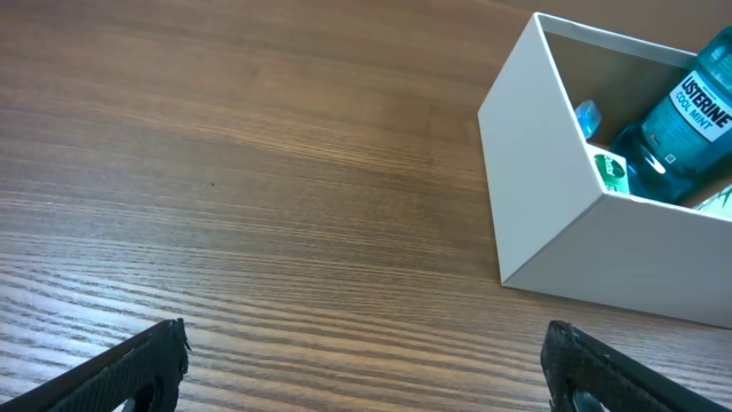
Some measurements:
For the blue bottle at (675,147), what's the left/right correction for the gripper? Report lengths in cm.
Right by 25.1 centimetres
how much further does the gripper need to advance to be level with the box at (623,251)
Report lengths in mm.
100 millimetres
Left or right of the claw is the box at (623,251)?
Right
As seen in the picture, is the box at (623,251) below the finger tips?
No
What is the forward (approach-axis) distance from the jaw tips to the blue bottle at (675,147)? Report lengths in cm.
22.0 centimetres
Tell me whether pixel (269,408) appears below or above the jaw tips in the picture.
Below
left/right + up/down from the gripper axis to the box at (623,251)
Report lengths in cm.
Right by 14.1 centimetres, down by 3.8 centimetres
